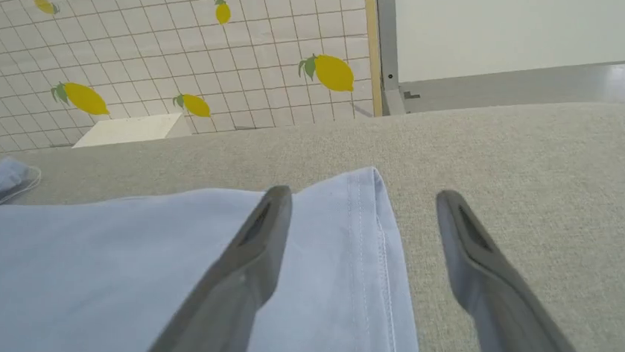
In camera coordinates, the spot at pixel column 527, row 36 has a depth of eighty-eight centimetres.
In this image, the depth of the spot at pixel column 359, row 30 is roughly seventy-four centimetres.
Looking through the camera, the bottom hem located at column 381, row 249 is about twenty-one centimetres away.
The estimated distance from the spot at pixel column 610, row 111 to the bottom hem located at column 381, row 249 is twenty-seven centimetres.
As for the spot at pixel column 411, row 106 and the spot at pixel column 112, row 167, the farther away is the spot at pixel column 411, row 106.
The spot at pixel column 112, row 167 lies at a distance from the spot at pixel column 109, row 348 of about nineteen centimetres.
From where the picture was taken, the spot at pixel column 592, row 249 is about nineteen centimetres away.
